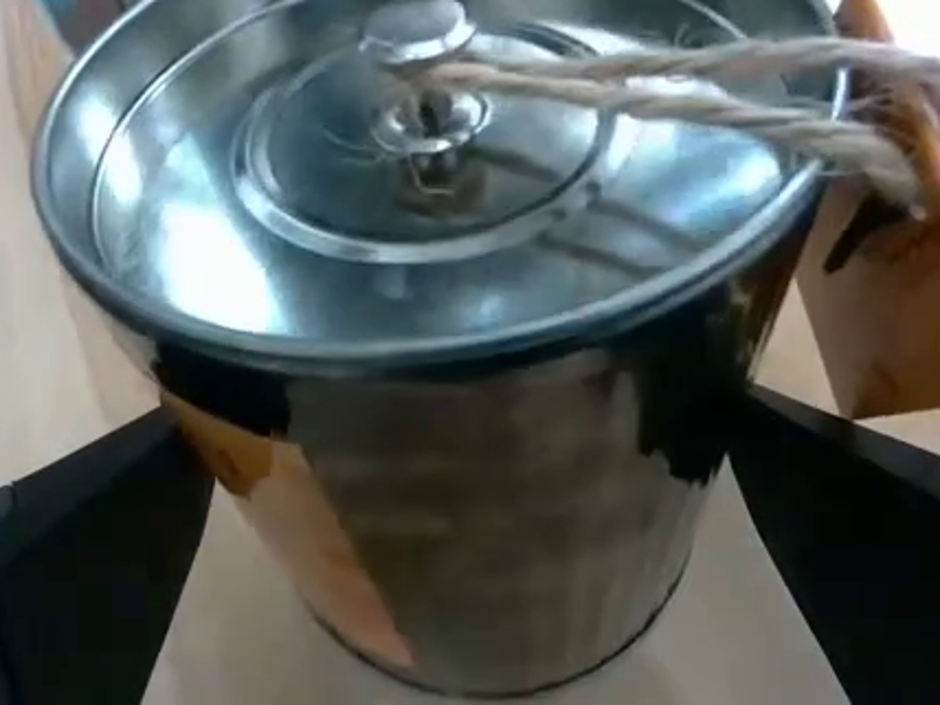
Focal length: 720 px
### Does this frame include the silvery candle tin? Yes or no?
Yes

